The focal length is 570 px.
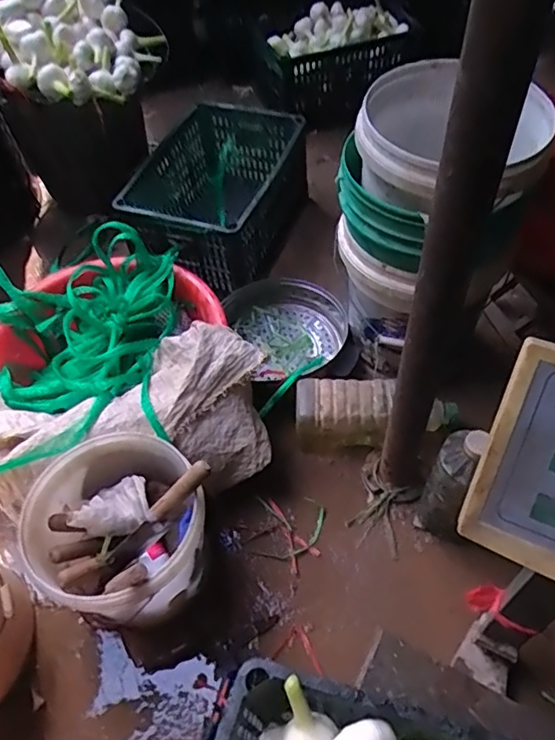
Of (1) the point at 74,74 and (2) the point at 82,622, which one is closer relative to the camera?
(2) the point at 82,622

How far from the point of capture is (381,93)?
87.5cm

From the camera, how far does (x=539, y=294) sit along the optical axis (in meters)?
1.05

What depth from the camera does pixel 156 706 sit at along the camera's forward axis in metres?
0.83

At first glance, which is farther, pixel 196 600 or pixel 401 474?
pixel 401 474

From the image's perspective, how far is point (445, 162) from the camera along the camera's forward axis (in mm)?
519

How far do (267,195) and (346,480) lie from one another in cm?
61.3

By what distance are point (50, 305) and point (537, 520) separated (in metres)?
0.98

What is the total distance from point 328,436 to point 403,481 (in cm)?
15.9

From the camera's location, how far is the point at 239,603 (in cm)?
90.1

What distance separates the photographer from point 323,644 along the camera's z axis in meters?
0.89

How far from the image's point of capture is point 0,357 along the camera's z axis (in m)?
1.04

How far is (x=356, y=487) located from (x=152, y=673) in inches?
17.49

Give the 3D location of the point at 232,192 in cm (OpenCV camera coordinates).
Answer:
(-10.6, -41.6, 132.0)

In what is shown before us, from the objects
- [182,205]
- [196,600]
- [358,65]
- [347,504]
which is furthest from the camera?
[358,65]

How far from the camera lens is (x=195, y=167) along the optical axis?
144.0cm

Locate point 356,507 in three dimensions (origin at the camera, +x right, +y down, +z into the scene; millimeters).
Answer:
(140, 244, 999)

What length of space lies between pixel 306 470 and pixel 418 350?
38.3cm

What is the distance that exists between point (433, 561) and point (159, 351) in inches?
23.43

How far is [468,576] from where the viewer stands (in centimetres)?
92.6

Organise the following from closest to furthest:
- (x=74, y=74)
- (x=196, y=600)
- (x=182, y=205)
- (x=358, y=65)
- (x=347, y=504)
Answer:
(x=196, y=600), (x=347, y=504), (x=74, y=74), (x=182, y=205), (x=358, y=65)

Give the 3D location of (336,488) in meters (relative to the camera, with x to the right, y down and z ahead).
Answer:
(0.106, 0.214, 1.020)

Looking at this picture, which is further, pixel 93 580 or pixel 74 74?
pixel 74 74
